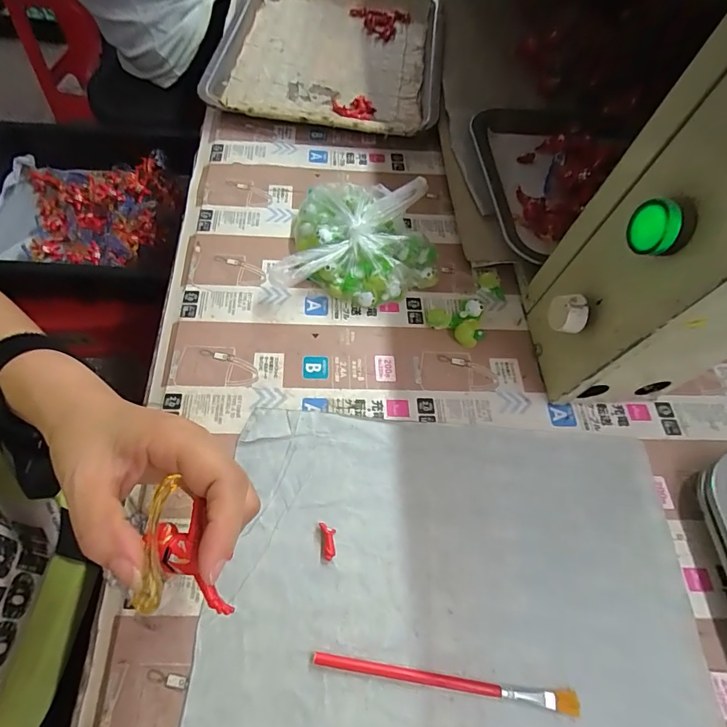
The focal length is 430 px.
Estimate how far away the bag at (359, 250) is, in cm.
37.7
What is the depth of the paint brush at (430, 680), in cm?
24.6
